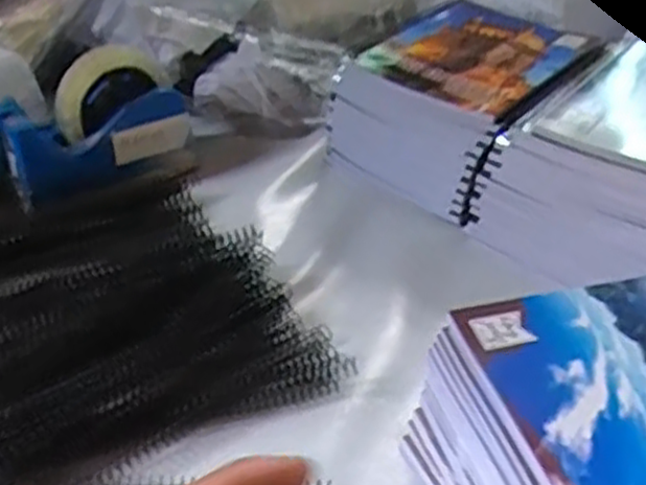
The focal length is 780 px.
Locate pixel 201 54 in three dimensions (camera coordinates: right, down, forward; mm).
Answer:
(-115, -177, 743)

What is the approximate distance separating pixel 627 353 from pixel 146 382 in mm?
282

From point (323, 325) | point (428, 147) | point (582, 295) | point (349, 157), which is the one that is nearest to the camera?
point (582, 295)

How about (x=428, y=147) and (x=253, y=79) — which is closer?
(x=428, y=147)

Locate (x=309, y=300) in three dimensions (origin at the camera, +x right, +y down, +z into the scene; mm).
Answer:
(-10, 42, 567)

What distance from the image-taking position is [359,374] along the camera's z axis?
0.530 metres

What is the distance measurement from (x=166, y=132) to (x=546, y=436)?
1.471 ft

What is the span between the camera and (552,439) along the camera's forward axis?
14.32 inches

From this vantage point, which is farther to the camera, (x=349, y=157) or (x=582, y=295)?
(x=349, y=157)

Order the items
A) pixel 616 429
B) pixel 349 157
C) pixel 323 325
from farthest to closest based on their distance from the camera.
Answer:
pixel 349 157 → pixel 323 325 → pixel 616 429

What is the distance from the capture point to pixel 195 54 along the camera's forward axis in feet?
2.431

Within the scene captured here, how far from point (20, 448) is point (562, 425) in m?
0.297

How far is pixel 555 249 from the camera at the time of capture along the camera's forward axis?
0.589 m

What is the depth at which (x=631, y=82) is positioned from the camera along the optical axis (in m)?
0.600

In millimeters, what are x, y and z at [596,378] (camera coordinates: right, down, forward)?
(138, 69, 395)

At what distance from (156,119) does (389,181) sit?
0.212m

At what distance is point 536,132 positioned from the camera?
0.561 metres

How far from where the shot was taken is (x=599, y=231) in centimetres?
55.9

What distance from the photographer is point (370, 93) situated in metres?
0.650

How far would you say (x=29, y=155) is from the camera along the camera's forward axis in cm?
64.6

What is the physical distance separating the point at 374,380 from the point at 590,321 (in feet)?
0.522

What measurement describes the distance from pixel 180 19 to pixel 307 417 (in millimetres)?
412

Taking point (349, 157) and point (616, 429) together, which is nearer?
point (616, 429)
